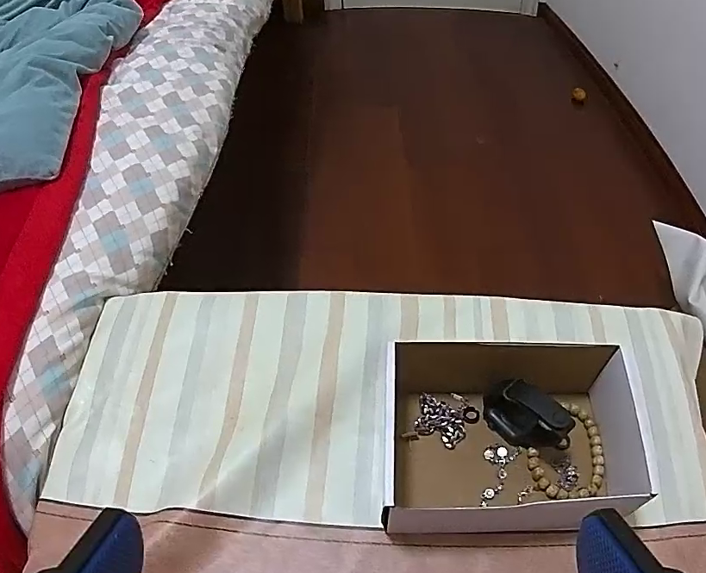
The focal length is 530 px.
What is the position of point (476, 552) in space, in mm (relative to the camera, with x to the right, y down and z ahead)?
(88, 186, 333)

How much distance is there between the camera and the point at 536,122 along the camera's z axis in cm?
148.1

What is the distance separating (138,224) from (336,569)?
1.382ft

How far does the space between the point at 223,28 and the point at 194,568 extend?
3.078 feet

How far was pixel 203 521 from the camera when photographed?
0.343 metres

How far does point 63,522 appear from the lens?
0.348 meters

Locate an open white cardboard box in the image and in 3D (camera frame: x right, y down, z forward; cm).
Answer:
[635, 421], at (19.8, 8.9, 32.2)

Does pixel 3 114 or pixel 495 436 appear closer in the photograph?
pixel 495 436

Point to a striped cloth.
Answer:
(224, 411)

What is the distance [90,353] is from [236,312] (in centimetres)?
14.7

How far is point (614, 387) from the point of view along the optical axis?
0.363m

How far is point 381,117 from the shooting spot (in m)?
1.484

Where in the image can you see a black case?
(526, 421)

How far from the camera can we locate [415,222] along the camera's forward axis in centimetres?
119.1

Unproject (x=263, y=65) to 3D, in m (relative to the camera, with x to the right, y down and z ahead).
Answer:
(-0.314, -0.794, 1.751)

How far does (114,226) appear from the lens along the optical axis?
543 millimetres

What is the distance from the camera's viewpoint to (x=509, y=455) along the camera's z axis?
37.9cm

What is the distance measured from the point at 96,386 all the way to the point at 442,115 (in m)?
1.308

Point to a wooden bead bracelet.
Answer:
(592,454)

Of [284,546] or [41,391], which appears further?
[41,391]

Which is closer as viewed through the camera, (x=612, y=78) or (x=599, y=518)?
(x=599, y=518)
